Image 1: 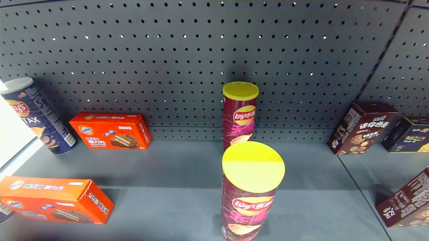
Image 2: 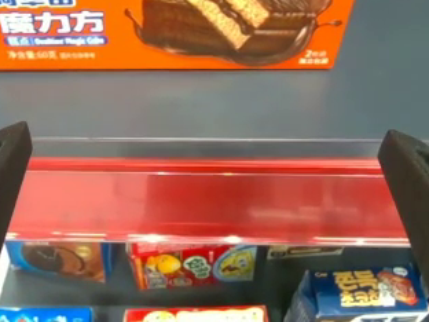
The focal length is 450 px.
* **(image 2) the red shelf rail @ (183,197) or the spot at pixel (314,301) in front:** The red shelf rail @ (183,197)
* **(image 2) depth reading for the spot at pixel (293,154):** 7.6 in
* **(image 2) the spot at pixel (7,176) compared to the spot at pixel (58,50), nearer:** The spot at pixel (7,176)
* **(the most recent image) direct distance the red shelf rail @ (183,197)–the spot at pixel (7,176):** 3.9 in
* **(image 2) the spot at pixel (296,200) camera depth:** 7.8 in
